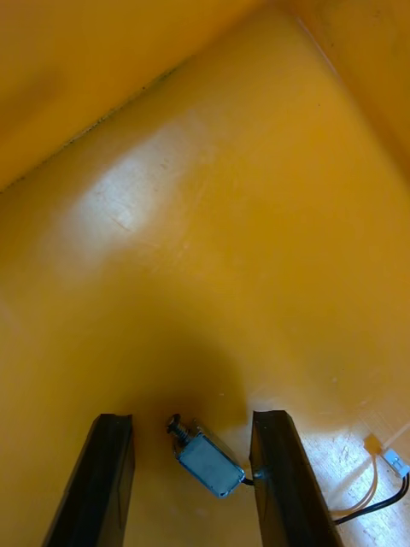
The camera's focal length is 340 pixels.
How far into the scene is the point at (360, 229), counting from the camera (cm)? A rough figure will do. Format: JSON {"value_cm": 12}
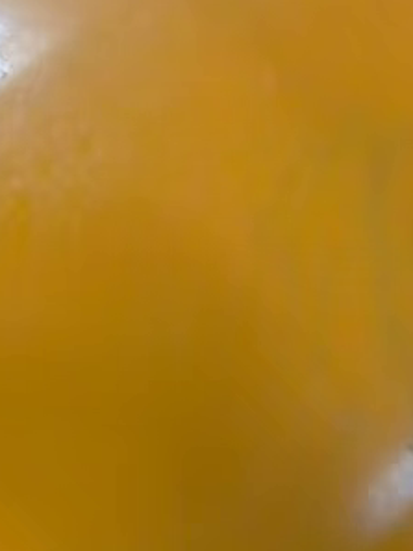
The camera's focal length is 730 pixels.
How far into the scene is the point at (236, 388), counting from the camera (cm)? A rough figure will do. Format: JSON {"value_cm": 14}
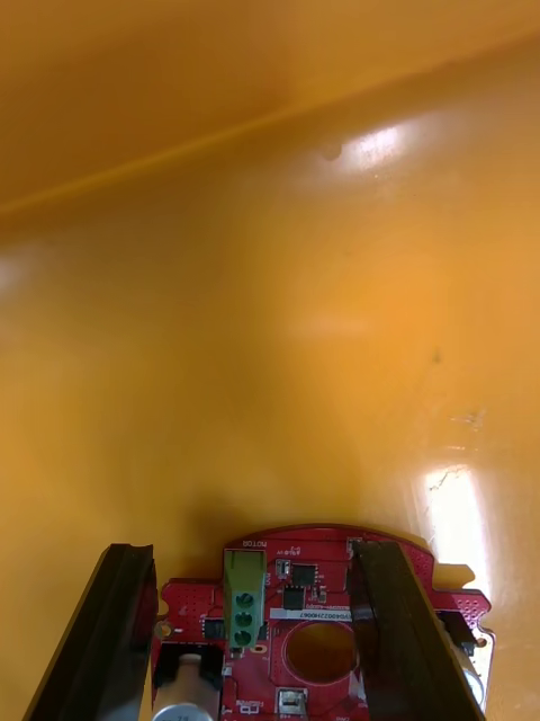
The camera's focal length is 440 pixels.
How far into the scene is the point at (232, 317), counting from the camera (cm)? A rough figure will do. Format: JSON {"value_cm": 10}
